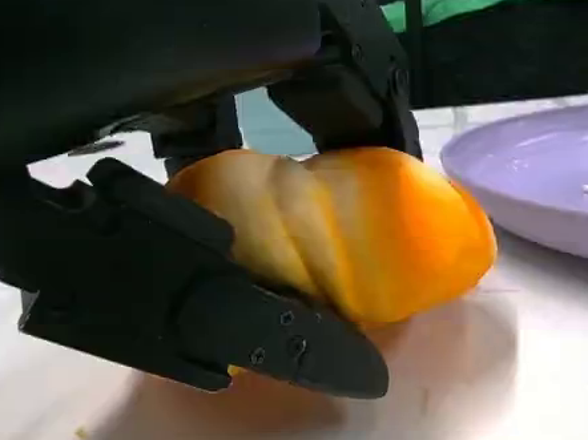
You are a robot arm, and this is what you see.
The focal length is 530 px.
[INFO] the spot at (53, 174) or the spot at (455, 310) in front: The spot at (455, 310)
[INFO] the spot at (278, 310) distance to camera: 10 cm
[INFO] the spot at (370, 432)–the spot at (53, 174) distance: 43 cm
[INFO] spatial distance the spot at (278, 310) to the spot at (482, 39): 73 cm
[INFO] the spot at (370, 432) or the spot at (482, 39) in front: The spot at (370, 432)
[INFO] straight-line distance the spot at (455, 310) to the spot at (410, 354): 3 cm
